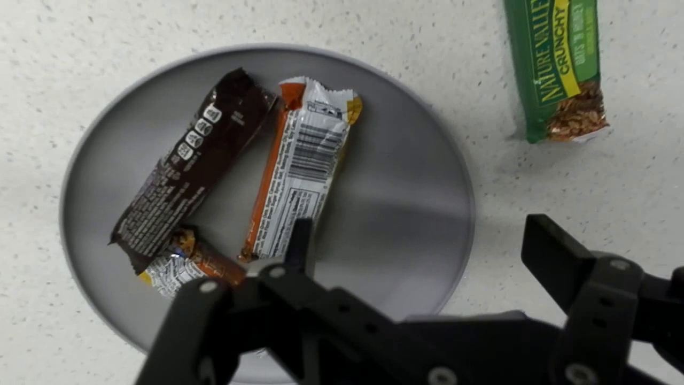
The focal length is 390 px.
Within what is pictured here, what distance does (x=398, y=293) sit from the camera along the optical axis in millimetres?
307

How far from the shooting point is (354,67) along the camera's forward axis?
0.698 ft

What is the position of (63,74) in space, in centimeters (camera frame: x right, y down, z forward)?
(-15.2, -6.1, 21.0)

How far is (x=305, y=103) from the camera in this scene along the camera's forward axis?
0.213m

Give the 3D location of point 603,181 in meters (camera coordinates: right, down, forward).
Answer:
(0.188, -0.005, 0.285)

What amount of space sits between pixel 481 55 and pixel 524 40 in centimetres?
2.5

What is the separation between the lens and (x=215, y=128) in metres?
0.203

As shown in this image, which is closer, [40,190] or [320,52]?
[320,52]

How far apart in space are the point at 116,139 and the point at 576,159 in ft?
0.970

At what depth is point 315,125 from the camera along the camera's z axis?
0.212 metres

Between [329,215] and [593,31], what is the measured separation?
18.7 cm

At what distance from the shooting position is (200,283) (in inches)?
4.22

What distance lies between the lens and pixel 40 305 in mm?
276

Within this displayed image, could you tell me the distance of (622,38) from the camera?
9.34 inches

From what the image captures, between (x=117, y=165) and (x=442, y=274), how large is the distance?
231 mm

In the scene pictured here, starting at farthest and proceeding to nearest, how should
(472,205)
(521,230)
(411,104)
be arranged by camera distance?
1. (521,230)
2. (472,205)
3. (411,104)

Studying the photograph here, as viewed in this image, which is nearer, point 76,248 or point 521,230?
point 76,248

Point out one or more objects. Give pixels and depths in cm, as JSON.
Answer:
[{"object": "brown-wrapped bar", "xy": [193, 166], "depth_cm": 20.9}, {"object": "barcoded snack bar", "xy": [304, 166], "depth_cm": 22.0}, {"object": "Nature Valley Crunchy bar", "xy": [561, 59], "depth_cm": 21.6}, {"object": "gray plate", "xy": [401, 155], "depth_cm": 25.0}, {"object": "table", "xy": [470, 32], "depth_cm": 22.6}]
